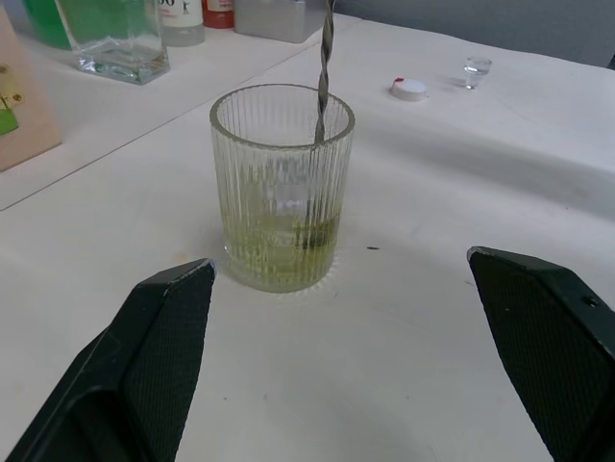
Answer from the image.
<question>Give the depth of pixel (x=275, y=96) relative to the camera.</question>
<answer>7.7 inches.</answer>
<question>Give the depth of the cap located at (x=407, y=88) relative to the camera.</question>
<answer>16.2 inches.</answer>
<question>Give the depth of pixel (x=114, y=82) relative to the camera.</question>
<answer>15.9 inches.</answer>
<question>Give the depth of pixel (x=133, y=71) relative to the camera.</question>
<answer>15.4 inches.</answer>
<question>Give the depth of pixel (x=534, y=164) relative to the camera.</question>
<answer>13.1 inches.</answer>
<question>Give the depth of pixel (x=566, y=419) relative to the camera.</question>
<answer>2.6 inches.</answer>
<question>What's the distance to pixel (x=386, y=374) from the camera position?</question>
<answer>7.2 inches.</answer>
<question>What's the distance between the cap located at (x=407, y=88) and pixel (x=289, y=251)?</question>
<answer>11.7 inches.</answer>
